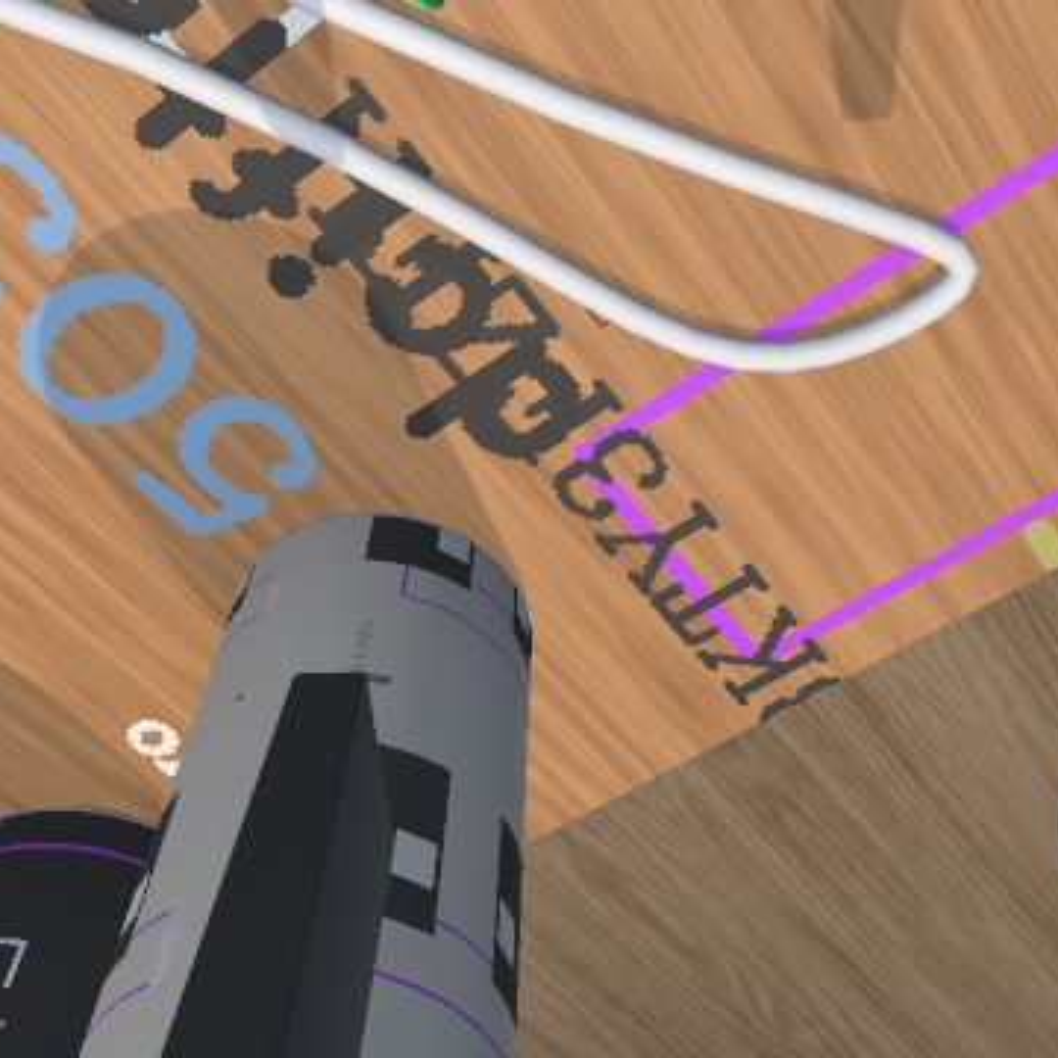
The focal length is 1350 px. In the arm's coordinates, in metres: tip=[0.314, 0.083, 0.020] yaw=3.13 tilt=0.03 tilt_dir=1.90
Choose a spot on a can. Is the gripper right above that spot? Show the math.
Can: pixel (439, 774)
Going straight down, the gripper lands at: (669, 324)
Error right in the picture ≈ -0.035 m
Error up in the picture ≈ -0.038 m
Picture right, in the arm's axes = (cos(yaw), sin(yaw)) = (cos(3.13), sin(3.13)) = (-1.000, 0.012)
Picture up, in the arm's axes = (-sin(yaw), cos(yaw)) = (-0.012, -1.000)
Move = error right * picture right + error up * picture up = -0.035 * (-1.000, 0.012) + (-0.038) * (-0.012, -1.000) = (0.035, 0.038) m
Target = tip + move = (0.314, 0.083) + (0.035, 0.038) = (0.349, 0.121) m
Distance to move = sqrt(0.035^2 + 0.038^2) = 0.052 m
Lined up (within 0.02 m)? 0.052 >= 0.02, so no
